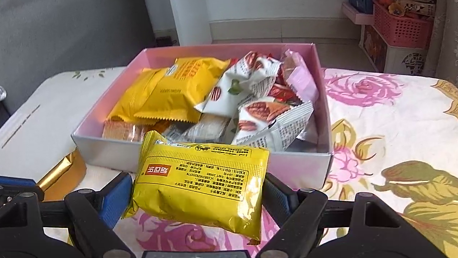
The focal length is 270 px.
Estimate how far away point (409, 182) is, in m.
0.19
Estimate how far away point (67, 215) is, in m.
0.08
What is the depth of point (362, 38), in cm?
97.0
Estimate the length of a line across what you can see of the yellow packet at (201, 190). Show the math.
Physical size: about 4.1 cm
Edge pixels: (194, 224), (211, 143)
Size in the image = sqrt((211 - 194)^2 + (224 - 143)^2) = 83 px
